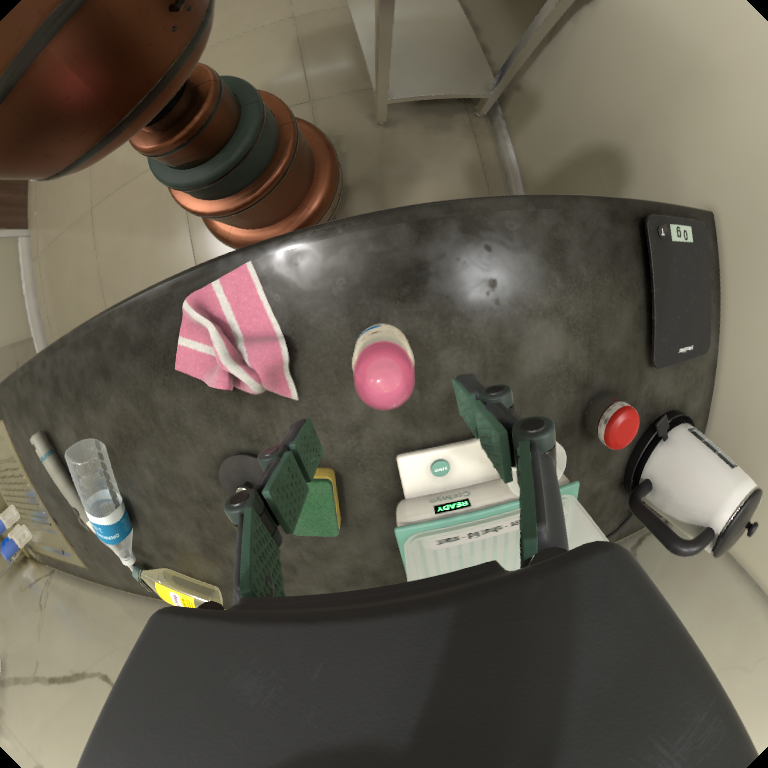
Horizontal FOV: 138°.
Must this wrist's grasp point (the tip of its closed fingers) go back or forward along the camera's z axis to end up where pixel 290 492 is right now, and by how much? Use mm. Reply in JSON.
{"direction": "back", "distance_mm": 36}

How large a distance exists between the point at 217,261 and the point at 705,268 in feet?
2.268

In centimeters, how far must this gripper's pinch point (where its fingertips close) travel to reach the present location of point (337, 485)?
26.3

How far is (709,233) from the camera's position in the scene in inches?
11.28

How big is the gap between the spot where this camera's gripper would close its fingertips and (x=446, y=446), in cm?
22.2

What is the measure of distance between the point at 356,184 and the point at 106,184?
4.213 ft

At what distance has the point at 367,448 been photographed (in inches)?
15.07

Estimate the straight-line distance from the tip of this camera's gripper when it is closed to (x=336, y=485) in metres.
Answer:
0.263

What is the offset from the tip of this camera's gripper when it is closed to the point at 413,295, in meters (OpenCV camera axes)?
(0.030, -0.118, 0.158)

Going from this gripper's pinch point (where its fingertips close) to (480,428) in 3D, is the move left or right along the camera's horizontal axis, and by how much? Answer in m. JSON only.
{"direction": "right", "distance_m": 0.042}

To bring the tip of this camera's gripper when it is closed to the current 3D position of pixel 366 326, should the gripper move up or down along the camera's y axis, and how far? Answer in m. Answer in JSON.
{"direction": "up", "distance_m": 0.086}

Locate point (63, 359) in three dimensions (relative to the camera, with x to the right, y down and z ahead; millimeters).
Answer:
(-526, -40, 332)

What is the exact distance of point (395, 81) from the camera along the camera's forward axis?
72.0cm

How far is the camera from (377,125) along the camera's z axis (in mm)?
937

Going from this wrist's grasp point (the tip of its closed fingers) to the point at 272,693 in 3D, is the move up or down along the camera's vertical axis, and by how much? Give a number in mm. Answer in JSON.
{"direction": "down", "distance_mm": 17}

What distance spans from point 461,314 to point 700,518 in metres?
0.441

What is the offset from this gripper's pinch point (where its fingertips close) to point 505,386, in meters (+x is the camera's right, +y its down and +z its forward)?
(0.056, -0.023, -0.027)

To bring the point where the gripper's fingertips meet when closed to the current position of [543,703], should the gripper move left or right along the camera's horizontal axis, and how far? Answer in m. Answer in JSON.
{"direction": "right", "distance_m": 0.016}

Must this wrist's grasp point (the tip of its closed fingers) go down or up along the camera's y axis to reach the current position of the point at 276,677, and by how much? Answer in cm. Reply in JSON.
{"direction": "down", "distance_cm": 1.6}

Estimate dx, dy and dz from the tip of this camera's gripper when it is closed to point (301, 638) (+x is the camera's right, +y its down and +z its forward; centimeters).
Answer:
(-1.3, 1.3, -13.3)
